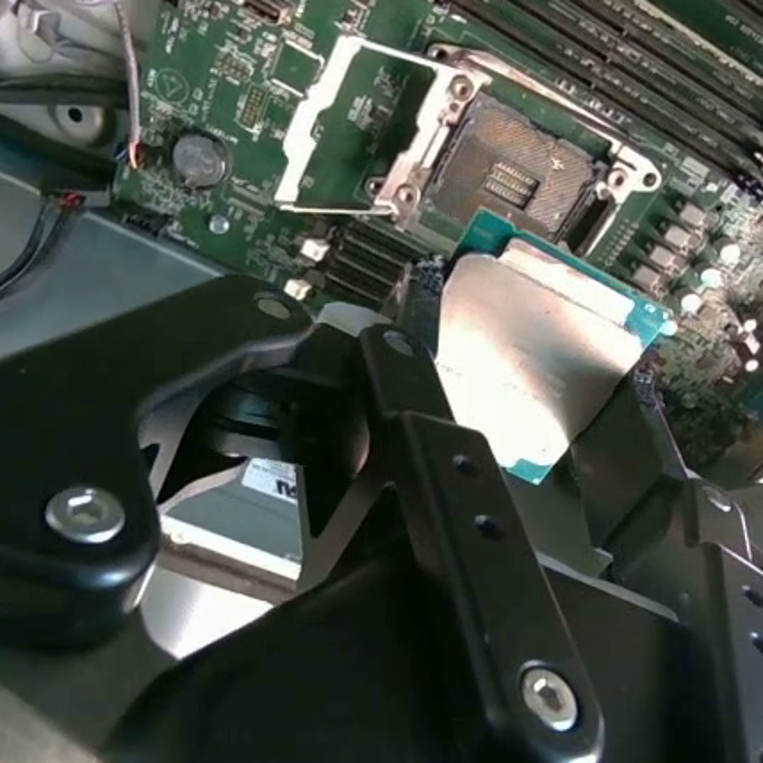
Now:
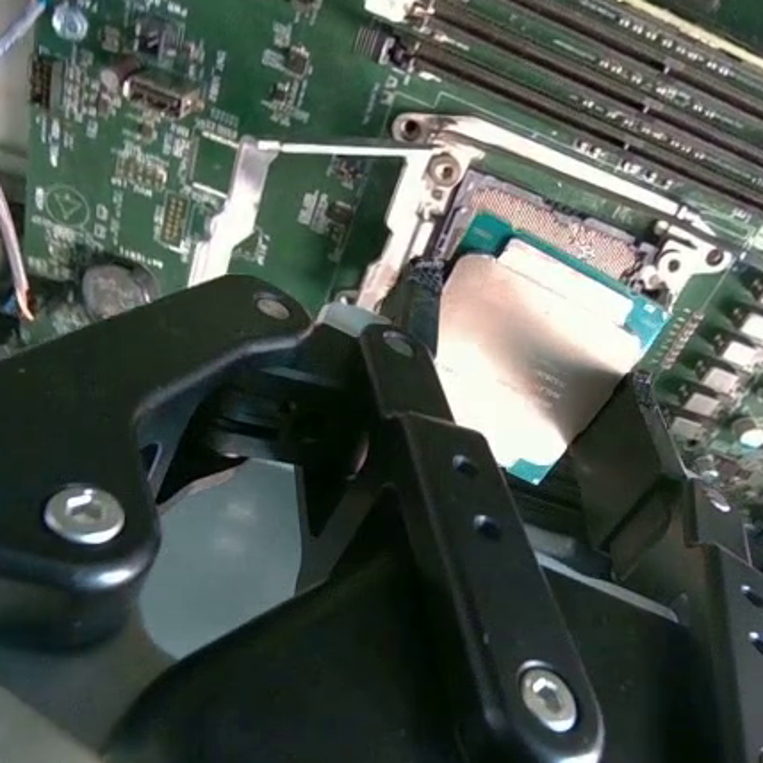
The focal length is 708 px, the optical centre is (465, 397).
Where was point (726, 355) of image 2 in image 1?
[652, 257]
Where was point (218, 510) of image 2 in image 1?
hidden
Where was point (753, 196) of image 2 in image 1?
[679, 134]
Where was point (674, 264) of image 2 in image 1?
[619, 180]
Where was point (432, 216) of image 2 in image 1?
[448, 124]
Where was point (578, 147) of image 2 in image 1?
[559, 84]
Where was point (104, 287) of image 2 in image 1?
[191, 153]
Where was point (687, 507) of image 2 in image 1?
on the gripper
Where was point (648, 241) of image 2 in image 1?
[601, 160]
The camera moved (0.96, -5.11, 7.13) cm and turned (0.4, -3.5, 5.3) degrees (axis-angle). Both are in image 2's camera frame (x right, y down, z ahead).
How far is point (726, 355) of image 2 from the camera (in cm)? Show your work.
In image 1: (652, 257)
Lens distortion: small
Without the rotation = (652, 257) rotated by (-0.4, 3.5, -5.3) degrees = (685, 241)
Shift in y = 241 − 355 = -114 px
Pixels from centre = 241 − 397 = -156 px
Depth = (focal length × move down − pixels from centre × move ahead) / shift = (708 × (-5.11) − (-156) × 7.13) / (-114) = (-3617.88 − (-1112.28)) / (-114) = -2505.6 / (-114) = 22.0 cm
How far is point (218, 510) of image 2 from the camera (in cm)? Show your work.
In image 1: hidden, so can't triangulate
Depth by eye ≈ 22.0 cm
